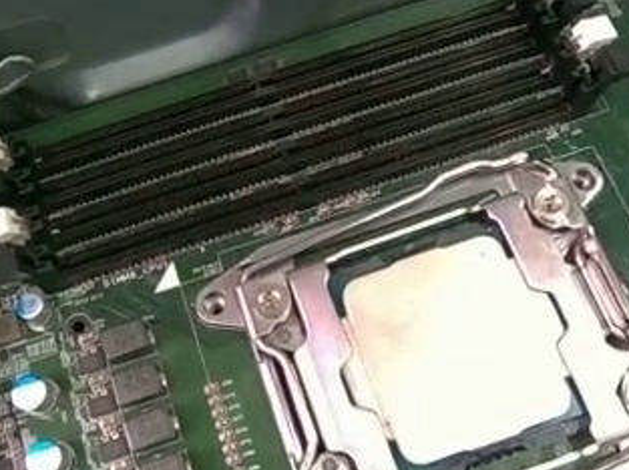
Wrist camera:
Is the width of the cpu greater than 2 cm? (Y/N)
=> Y
To get to the motherboard socket, must the cpu move right or left in the picture?
=> left
